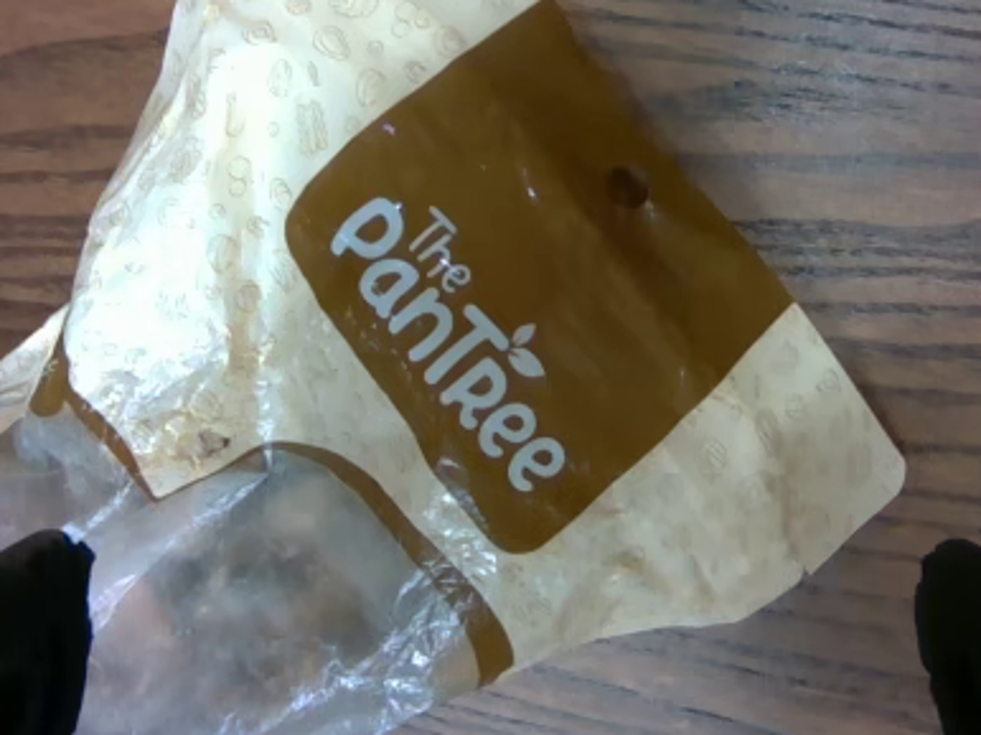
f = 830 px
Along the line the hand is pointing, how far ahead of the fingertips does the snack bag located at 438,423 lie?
about 4.2 cm
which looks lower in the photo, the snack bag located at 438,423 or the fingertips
the fingertips
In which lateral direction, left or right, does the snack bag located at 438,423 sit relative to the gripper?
left
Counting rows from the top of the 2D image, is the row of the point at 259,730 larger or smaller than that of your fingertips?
larger
